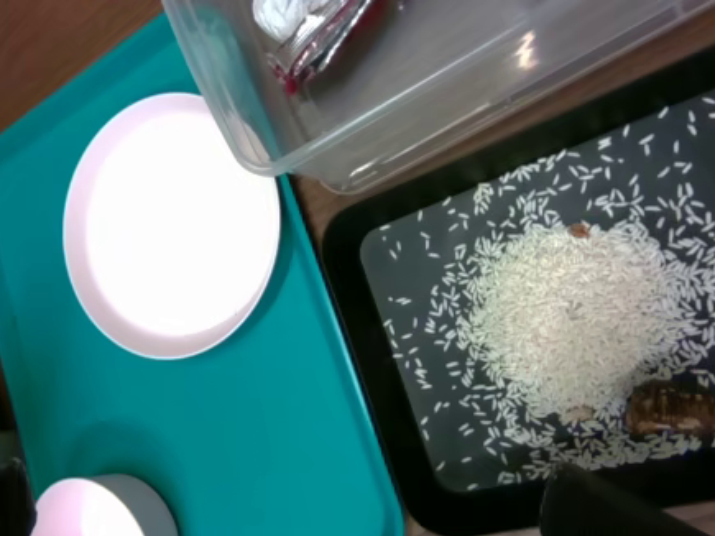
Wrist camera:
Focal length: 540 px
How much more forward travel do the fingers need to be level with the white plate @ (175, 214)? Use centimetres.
About 30.9 centimetres along the axis.

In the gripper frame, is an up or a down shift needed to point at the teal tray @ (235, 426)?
For pointing at the teal tray @ (235, 426), the required vertical shift in the gripper's frame is down.

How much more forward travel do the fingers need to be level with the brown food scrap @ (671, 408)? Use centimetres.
About 13.8 centimetres along the axis.

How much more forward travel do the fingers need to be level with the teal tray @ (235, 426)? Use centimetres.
About 23.1 centimetres along the axis.

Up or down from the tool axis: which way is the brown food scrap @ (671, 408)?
It's down.

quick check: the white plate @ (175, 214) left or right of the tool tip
Left, I think.

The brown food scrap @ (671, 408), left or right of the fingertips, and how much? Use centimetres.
18.6 centimetres to the right.

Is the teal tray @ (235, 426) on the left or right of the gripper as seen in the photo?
From what I can see, left.

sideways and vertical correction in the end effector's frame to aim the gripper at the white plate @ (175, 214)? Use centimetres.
Shift 8.2 centimetres to the left and 3.9 centimetres down.

